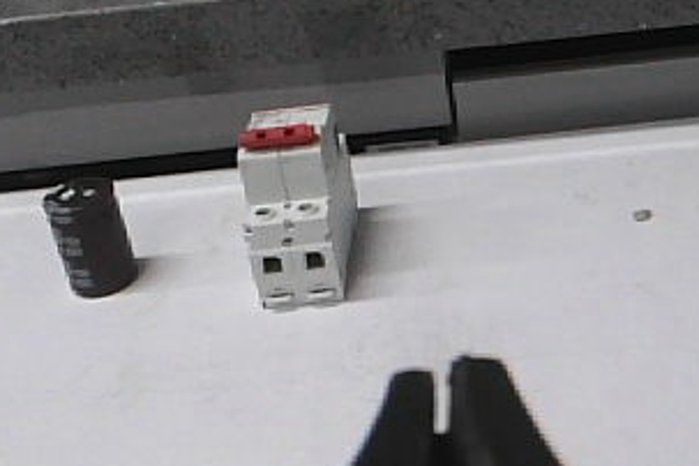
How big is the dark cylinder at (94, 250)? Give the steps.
Actual size: about 5.3 cm
Edges: (73, 180), (108, 294)
Size in the image = sqrt((108 - 73)^2 + (294 - 180)^2) = 119 px
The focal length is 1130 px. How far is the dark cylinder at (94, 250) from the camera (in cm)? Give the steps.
Depth = focal length * actual size / size in the image = 1130 * 5.3 / 119 = 50.3 cm
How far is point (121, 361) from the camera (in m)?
0.461
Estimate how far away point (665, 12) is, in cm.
54.2
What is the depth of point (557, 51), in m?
0.593
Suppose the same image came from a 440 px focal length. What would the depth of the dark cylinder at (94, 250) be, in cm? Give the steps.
Depth = focal length * actual size / size in the image = 440 * 5.3 / 119 = 19.6 cm
